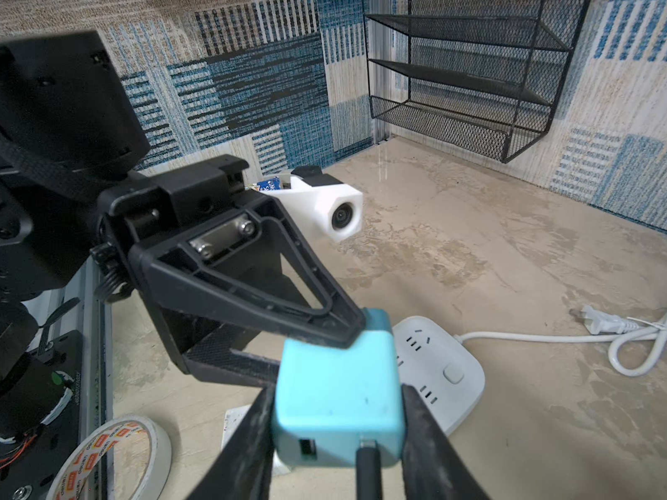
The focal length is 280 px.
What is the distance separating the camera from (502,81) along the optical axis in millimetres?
499

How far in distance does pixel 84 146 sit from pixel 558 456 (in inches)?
15.23

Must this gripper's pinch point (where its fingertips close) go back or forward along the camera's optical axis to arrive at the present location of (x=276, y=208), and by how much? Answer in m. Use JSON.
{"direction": "forward", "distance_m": 0.044}

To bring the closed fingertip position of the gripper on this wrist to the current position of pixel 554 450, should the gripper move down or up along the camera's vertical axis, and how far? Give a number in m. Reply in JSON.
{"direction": "down", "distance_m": 0.110}

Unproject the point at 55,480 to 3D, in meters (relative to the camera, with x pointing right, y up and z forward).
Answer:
(-0.247, -0.191, 0.255)

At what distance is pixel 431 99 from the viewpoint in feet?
2.09

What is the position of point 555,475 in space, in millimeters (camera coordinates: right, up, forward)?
(180, -171, 227)

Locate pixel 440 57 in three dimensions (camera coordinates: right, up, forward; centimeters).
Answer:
(22.5, 37.7, 58.2)

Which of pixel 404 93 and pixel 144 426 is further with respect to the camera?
pixel 404 93

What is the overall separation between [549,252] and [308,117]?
556mm

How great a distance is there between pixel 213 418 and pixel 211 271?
256mm

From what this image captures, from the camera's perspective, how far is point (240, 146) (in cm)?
62.4

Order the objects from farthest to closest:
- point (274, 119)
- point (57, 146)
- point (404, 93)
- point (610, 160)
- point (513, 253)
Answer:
point (404, 93) → point (274, 119) → point (610, 160) → point (513, 253) → point (57, 146)

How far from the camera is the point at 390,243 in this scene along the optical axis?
0.45m

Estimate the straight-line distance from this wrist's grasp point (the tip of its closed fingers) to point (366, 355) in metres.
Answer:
0.02

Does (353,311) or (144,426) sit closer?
(353,311)

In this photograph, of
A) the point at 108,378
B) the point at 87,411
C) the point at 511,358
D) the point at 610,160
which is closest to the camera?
the point at 511,358

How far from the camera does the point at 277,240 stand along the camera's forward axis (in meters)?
0.14

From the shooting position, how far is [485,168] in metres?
0.58

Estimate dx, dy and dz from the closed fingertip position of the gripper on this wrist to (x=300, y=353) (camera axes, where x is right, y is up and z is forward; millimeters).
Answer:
(-12, 16, 2)

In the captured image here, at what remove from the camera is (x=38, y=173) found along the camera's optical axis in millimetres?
134

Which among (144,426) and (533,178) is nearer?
(144,426)

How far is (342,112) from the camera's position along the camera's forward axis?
28.56 inches

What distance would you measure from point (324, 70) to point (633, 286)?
65.7 cm

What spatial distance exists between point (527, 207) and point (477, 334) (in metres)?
0.28

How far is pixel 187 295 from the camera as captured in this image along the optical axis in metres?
0.11

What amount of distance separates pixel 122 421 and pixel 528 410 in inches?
15.43
